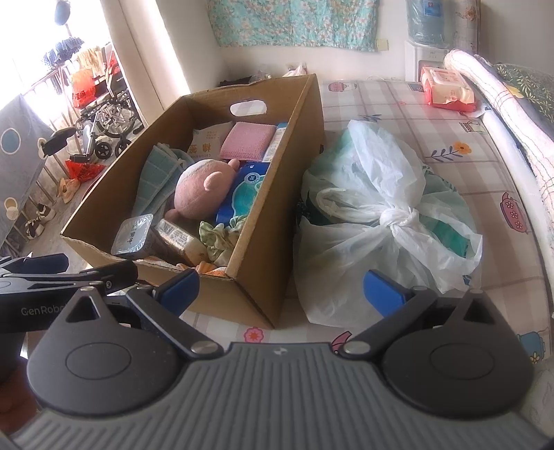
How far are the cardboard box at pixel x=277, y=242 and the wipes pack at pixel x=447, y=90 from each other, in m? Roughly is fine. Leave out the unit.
0.50
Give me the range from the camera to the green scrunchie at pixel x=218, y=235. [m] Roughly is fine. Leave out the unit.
0.25
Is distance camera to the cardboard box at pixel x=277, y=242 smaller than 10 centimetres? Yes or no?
No.
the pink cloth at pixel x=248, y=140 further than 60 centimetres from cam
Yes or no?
No.
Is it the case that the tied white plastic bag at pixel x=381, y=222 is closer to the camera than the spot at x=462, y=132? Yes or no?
Yes.
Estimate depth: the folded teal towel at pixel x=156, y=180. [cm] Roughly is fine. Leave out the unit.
39
